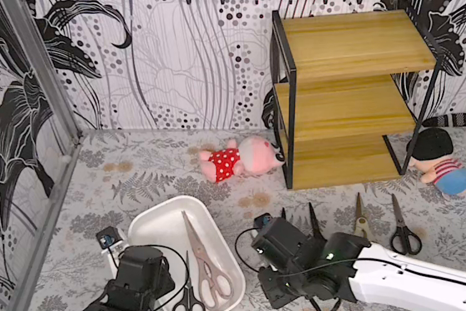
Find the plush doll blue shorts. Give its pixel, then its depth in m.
(432, 149), 1.088 m
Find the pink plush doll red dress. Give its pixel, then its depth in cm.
(253, 155), 109.6 cm
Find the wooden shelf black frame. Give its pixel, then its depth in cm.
(351, 92), 109.3 cm
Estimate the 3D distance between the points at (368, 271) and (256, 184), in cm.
60.0
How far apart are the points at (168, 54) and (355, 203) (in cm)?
57.2
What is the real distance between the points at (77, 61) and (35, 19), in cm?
12.9
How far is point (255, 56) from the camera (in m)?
1.10
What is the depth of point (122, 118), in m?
1.25
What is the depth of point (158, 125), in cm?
126.2
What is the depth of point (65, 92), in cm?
116.4
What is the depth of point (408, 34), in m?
0.94
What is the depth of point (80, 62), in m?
1.10
